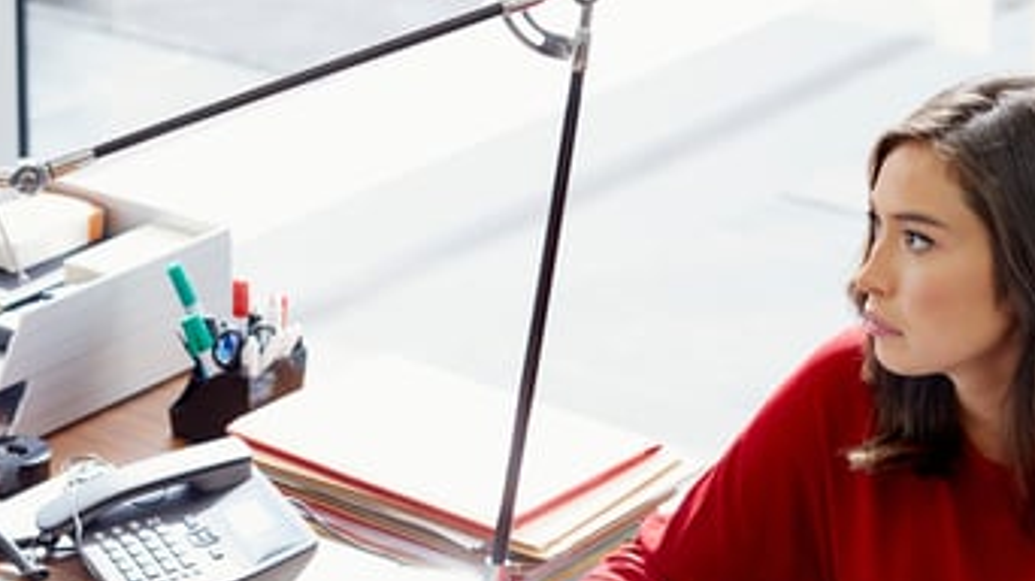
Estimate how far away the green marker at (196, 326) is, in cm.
332.2
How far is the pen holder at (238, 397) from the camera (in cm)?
334.4
